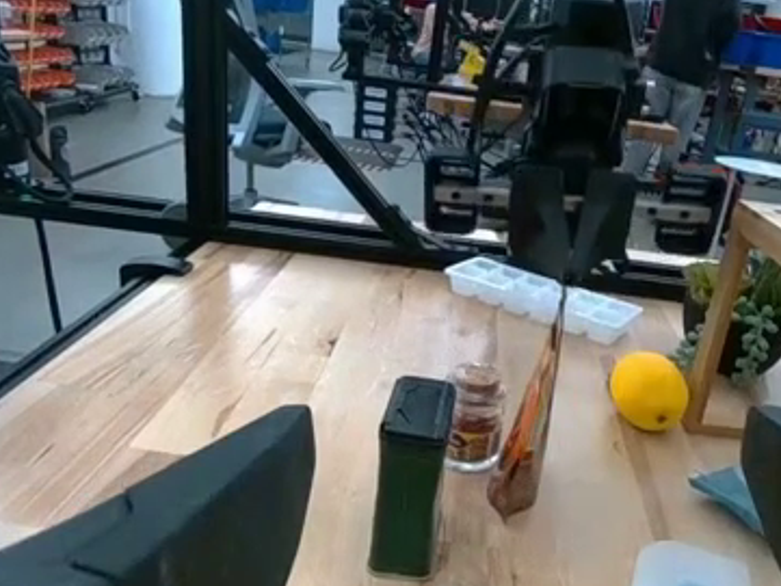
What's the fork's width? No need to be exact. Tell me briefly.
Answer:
No fork in view, so I can't say.
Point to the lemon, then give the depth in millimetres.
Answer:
(x=647, y=390), 482 mm
